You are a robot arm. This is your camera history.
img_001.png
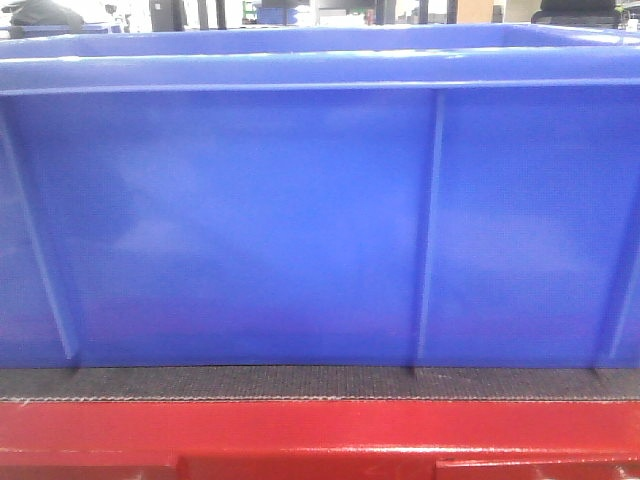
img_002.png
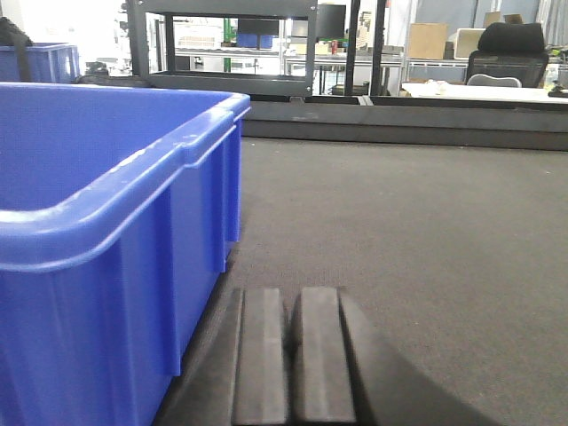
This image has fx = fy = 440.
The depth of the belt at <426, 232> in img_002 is 56 centimetres.
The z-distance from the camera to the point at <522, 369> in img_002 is 33 centimetres.
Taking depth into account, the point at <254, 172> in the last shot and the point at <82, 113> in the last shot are 35 centimetres apart.
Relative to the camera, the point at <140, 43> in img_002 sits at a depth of 170 centimetres.
